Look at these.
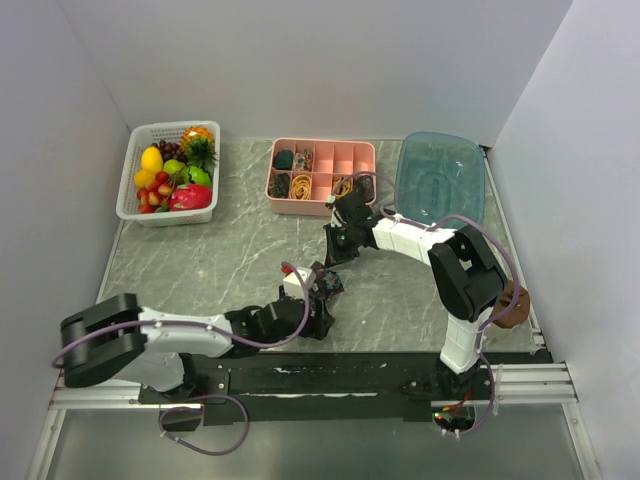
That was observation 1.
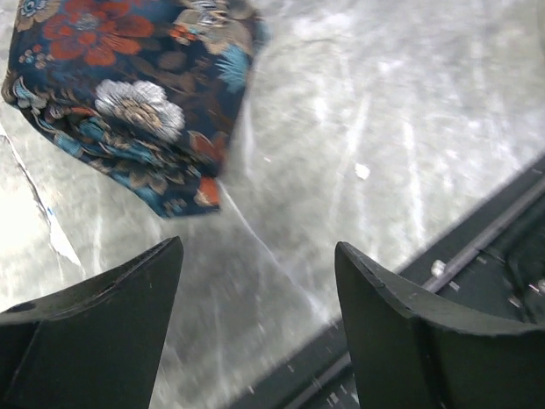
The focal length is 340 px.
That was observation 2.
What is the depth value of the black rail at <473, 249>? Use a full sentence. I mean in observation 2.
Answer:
The depth of the black rail at <473, 249> is 0.271 m.
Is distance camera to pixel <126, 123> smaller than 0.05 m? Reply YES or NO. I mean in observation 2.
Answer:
NO
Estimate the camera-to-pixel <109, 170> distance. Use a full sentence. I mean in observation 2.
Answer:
The estimated depth of pixel <109, 170> from the camera is 0.159 m.
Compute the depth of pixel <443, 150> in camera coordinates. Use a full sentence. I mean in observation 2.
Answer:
Seen from the camera, pixel <443, 150> lies at a depth of 0.266 m.
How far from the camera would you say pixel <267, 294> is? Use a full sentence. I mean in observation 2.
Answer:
Relative to the camera, pixel <267, 294> sits at a depth of 0.196 m.
